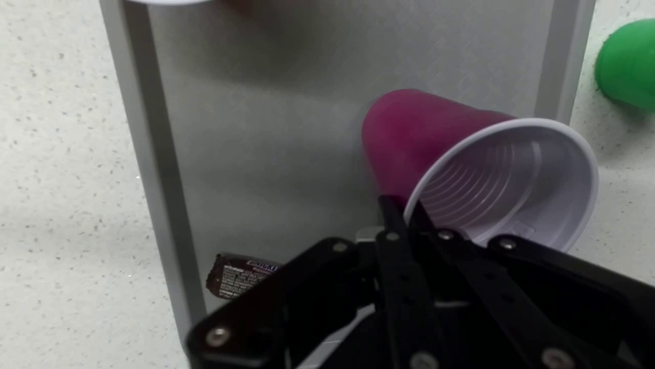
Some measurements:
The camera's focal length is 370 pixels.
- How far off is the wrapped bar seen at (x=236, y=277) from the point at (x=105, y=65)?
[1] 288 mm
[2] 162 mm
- [2]
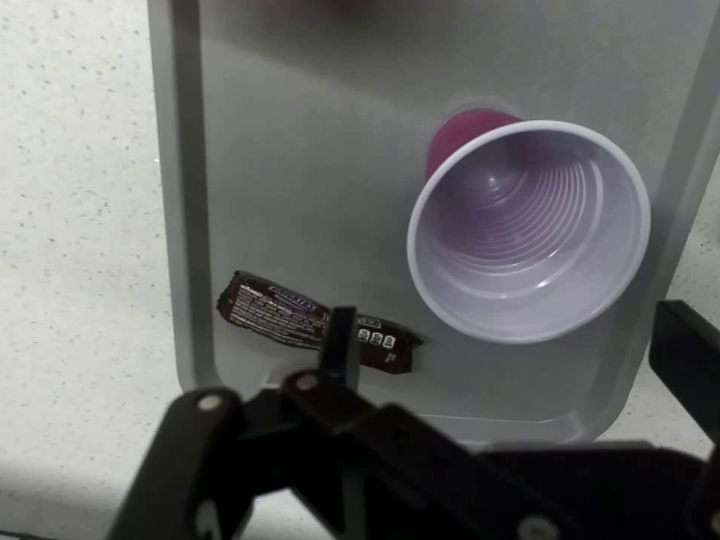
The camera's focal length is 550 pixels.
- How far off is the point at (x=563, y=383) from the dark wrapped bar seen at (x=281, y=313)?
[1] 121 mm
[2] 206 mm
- [2]
